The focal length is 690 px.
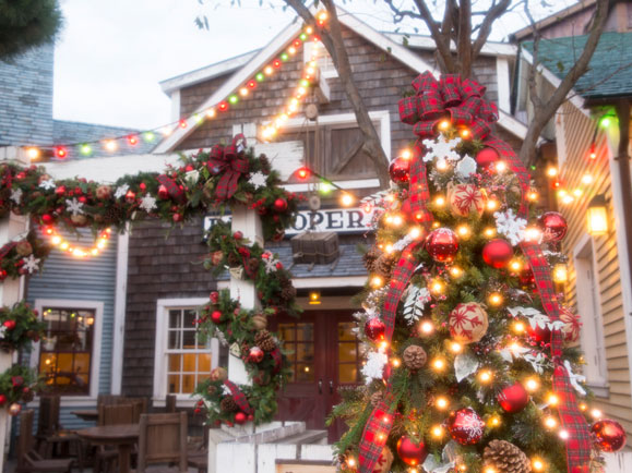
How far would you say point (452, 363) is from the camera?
9.48 feet

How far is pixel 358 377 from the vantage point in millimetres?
10138

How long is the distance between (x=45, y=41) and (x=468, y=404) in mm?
7103

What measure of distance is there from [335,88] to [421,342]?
826 centimetres

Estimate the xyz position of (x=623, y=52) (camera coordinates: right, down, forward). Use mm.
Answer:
(3255, -1946, 7305)

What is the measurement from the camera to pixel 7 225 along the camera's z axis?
20.6ft

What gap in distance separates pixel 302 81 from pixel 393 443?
7.60m

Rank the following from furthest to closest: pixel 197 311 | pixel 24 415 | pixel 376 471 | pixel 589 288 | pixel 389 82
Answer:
1. pixel 389 82
2. pixel 589 288
3. pixel 24 415
4. pixel 197 311
5. pixel 376 471

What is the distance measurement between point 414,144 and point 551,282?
95 cm

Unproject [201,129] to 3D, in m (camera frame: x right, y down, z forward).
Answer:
(-1.85, -1.73, 11.07)

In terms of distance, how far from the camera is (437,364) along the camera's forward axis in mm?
2883

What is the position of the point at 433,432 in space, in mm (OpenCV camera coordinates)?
(491, 816, 2871)

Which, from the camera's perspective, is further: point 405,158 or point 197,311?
point 197,311

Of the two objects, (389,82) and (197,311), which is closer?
(197,311)

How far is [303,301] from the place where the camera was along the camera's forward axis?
1038cm

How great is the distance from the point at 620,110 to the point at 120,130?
37.1ft

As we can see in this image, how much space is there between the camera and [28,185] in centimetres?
616

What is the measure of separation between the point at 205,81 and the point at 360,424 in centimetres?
942

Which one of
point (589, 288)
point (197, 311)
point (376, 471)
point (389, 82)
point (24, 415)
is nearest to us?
point (376, 471)

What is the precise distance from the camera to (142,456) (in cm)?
626

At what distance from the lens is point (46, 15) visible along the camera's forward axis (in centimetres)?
781

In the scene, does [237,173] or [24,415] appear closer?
[237,173]

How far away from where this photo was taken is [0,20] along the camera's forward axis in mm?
7437
